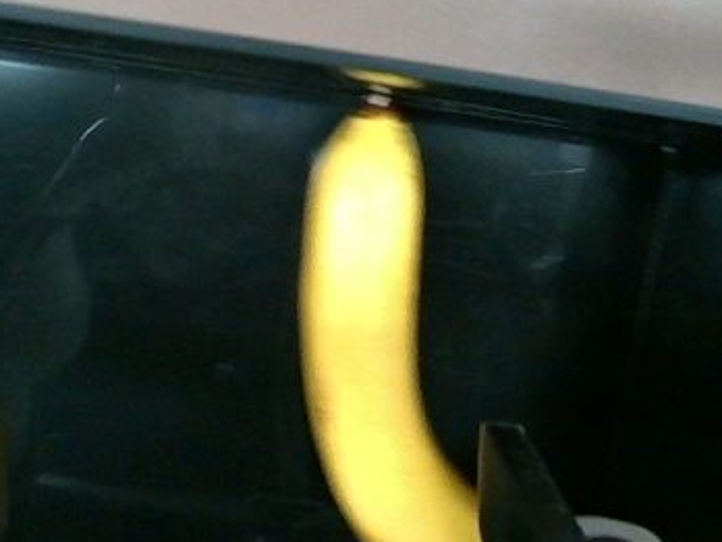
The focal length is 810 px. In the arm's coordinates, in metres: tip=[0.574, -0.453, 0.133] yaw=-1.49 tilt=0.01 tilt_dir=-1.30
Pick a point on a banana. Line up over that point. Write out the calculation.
Banana: pixel (407, 505)
Going straight down, the gripper lands at: (261, 299)
Error right in the image: about 0.047 m
Error up in the image: about -0.060 m
Image right, in the arm's axes = (cos(yaw), sin(yaw)) = (cos(-1.49), sin(-1.49)) = (0.081, -0.997)
Image up, in the arm's axes = (-sin(yaw), cos(yaw)) = (0.997, 0.081)
Move = error right * image right + error up * image up = 0.047 * (0.081, -0.997) + (-0.060) * (0.997, 0.081) = (-0.056, -0.052) m
New position = tip + move = (0.574, -0.453) + (-0.056, -0.052) = (0.518, -0.505) m
Distance to move = sqrt((-0.056)^2 + (-0.052)^2) = 0.076 m
Lined up to begin with (within 0.02 m)? 0.076 >= 0.02, so no
